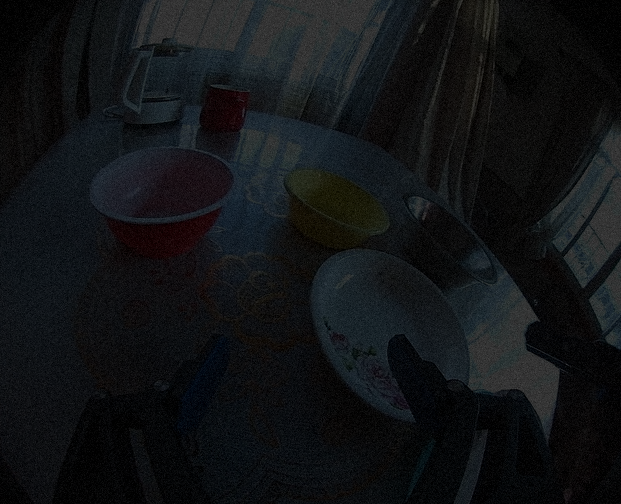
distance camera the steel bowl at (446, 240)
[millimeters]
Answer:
316 mm
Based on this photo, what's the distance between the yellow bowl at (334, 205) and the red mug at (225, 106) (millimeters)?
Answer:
272 mm
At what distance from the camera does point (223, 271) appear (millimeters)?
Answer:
172 mm
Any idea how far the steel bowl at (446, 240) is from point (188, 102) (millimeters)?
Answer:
908 mm
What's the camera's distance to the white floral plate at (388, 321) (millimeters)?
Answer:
191 mm
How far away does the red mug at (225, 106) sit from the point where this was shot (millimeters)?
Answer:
321 mm
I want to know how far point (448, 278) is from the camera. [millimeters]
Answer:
251 mm
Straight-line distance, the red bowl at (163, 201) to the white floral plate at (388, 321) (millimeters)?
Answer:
228 mm
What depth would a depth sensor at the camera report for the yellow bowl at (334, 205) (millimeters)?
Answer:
278 mm
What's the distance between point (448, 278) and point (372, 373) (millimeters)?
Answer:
171 mm
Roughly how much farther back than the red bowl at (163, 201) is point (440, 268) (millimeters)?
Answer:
63 mm
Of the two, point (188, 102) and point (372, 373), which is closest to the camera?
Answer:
point (372, 373)
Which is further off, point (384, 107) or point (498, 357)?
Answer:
point (384, 107)
